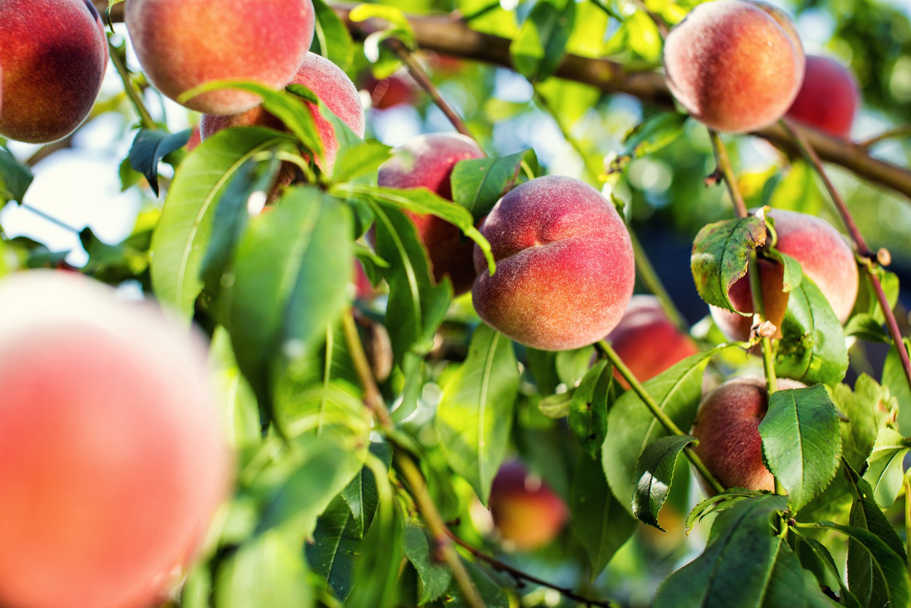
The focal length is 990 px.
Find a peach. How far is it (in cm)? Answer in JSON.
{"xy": [554, 264], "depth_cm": 39.6}
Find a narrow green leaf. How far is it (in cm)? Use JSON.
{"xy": [480, 410], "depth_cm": 44.6}
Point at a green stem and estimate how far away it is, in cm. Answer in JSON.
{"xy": [657, 411], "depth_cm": 41.7}
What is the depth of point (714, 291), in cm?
40.4
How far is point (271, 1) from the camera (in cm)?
33.6
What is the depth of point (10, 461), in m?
0.249
